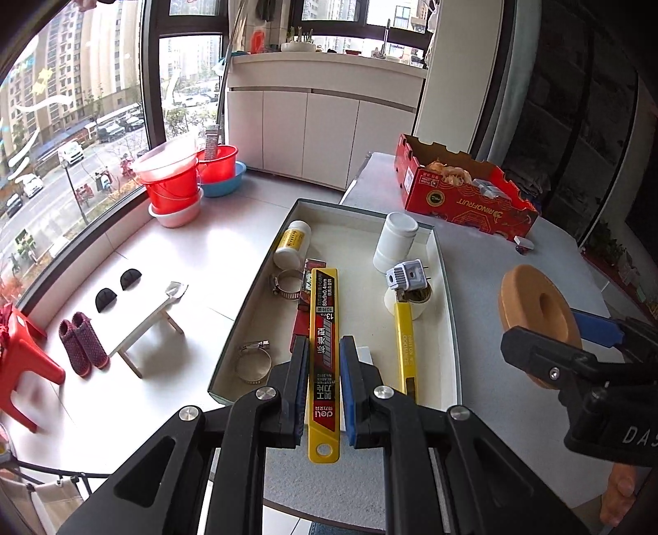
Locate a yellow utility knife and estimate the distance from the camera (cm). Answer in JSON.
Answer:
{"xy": [405, 350], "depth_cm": 21.7}

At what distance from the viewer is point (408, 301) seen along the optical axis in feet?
0.798

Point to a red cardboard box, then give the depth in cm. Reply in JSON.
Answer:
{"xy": [465, 198], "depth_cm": 38.5}

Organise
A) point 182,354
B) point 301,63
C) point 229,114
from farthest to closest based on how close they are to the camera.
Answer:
point 229,114 > point 301,63 > point 182,354

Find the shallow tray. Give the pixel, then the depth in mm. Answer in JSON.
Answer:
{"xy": [362, 302], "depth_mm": 277}

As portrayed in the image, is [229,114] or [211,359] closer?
[211,359]

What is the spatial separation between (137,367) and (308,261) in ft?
2.657

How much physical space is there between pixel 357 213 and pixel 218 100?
4.541ft

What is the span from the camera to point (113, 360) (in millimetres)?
659

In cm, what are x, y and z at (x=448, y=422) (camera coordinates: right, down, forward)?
(3.8, 4.3, 6.1)

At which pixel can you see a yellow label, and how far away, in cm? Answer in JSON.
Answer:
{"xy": [293, 243], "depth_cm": 28.0}

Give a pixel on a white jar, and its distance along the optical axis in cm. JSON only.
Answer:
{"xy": [395, 243], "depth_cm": 27.4}

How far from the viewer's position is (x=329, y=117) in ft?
3.683

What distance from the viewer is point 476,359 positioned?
0.790 ft

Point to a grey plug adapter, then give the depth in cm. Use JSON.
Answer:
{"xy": [405, 278], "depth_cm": 24.4}

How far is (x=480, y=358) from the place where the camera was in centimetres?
24.1

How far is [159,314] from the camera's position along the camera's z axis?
67.3 cm

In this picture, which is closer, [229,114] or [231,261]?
[231,261]

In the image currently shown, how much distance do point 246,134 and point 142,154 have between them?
0.672 m

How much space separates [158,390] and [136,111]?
4.500ft

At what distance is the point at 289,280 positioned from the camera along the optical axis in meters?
0.284

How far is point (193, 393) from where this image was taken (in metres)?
0.658

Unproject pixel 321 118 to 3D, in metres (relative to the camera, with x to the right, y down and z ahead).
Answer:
(-0.006, -0.862, 1.143)
